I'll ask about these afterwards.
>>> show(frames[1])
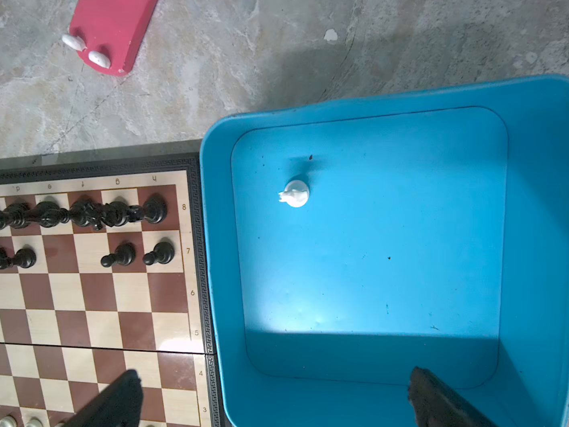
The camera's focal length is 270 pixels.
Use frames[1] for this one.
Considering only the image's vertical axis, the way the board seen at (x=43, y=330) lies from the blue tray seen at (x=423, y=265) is down.
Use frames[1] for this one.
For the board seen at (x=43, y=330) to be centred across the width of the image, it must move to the right.
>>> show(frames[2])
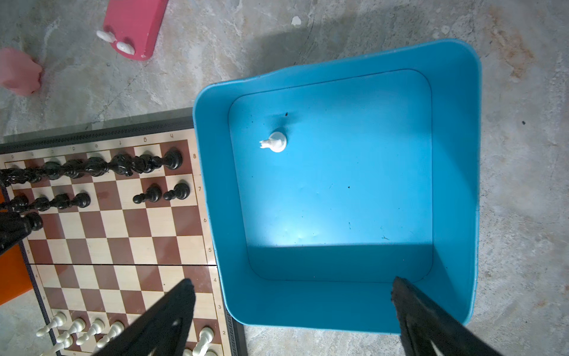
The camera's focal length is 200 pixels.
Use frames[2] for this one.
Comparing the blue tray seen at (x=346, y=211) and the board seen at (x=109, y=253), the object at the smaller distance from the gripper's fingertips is the blue tray.
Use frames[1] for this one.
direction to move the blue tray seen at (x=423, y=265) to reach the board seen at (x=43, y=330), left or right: left
